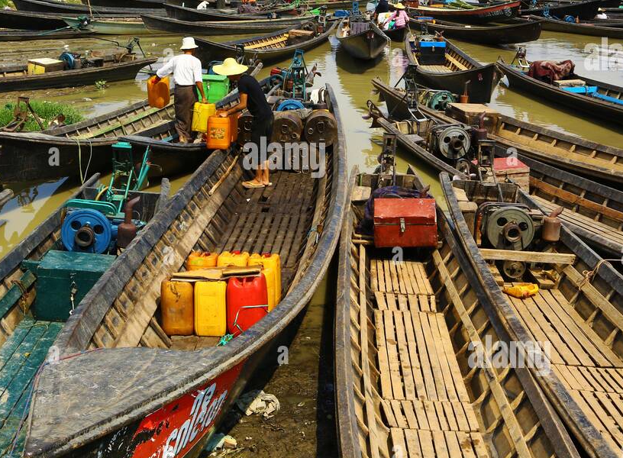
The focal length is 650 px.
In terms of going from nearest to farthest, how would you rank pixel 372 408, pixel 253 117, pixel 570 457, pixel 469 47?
1. pixel 570 457
2. pixel 372 408
3. pixel 253 117
4. pixel 469 47

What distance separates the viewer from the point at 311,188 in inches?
439

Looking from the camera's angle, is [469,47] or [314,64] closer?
[314,64]

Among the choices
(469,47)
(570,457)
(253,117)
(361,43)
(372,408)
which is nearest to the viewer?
(570,457)

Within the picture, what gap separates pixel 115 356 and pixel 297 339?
369cm

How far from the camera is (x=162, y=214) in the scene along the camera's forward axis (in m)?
7.72

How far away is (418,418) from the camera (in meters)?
5.82

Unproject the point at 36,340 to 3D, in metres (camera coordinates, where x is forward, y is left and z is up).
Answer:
(6.57, 2.80, -1.13)

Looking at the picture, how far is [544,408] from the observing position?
203 inches

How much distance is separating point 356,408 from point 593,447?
5.76 ft

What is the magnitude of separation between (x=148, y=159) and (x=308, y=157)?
9.46 feet

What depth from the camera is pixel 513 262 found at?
840cm

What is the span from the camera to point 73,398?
3.86 m

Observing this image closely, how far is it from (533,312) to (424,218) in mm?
1754

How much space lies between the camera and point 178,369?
14.3 feet

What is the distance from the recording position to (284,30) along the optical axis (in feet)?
90.8

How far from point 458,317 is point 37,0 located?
3116 cm

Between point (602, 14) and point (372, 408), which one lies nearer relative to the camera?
point (372, 408)

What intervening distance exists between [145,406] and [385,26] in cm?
2602

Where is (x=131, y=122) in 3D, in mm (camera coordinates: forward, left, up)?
(14118, 3973, 2352)

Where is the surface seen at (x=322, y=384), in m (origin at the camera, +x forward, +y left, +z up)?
(7.10, -0.11, -1.66)

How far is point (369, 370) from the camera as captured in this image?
249 inches

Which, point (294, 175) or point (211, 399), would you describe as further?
point (294, 175)
